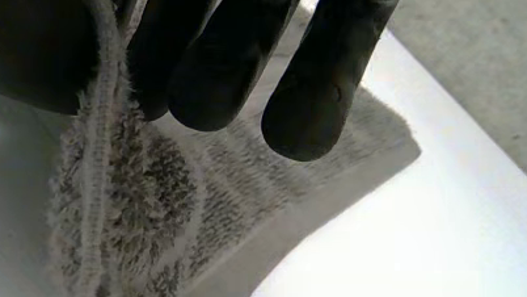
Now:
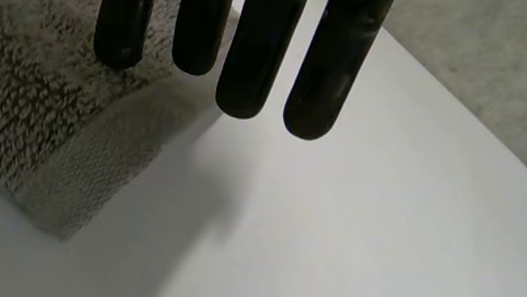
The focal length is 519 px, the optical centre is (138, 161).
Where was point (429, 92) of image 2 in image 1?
out of view
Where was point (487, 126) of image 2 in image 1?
out of view
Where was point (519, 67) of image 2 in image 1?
out of view
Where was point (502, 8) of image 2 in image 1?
out of view
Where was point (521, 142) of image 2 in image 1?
out of view
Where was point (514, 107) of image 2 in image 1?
out of view
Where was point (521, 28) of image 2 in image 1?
out of view
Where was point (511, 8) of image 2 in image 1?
out of view
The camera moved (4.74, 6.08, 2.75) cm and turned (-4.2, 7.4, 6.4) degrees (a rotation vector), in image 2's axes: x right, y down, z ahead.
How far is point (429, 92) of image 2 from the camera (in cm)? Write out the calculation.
In image 1: out of view, so can't triangulate
Estimated depth: about 52.7 cm
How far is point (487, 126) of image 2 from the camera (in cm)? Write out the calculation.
In image 1: out of view, so can't triangulate
Estimated depth: about 57.5 cm
